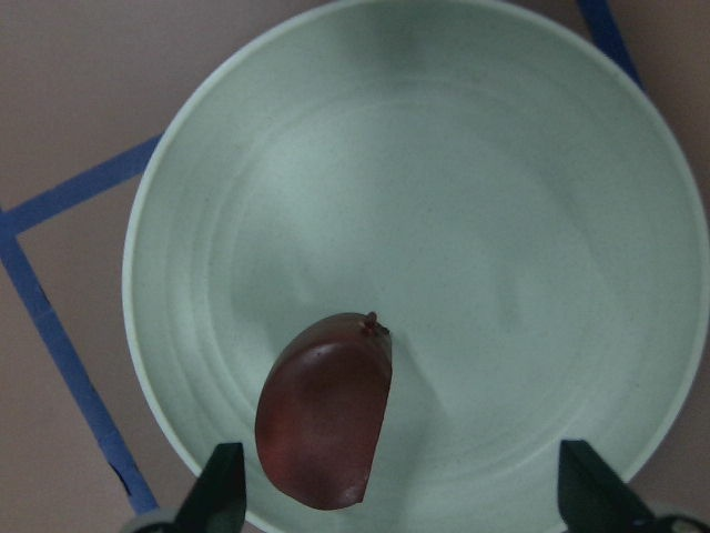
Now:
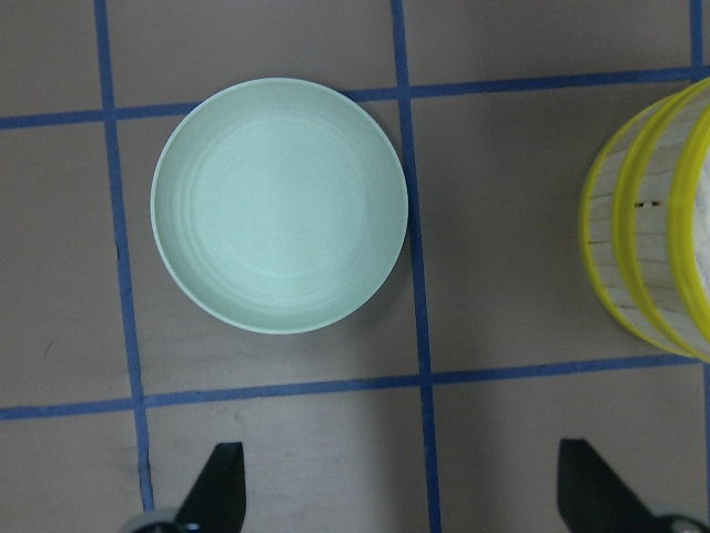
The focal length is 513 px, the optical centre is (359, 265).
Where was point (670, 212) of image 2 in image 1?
out of view
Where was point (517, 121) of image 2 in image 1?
out of view
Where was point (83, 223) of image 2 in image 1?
[37, 456]
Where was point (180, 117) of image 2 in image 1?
[132, 182]
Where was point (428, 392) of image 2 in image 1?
out of view
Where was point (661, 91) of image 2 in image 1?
out of view
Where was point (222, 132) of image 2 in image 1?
[228, 182]
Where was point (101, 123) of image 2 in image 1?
out of view
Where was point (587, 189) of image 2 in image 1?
out of view
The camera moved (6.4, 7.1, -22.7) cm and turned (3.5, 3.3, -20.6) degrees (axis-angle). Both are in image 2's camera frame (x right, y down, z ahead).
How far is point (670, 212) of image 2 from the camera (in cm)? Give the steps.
Same point in image 1: out of view, so can't triangulate
Depth by eye ≈ 31.2 cm
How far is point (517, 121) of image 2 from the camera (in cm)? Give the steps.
Same point in image 1: out of view, so can't triangulate
Depth by eye ≈ 42.4 cm
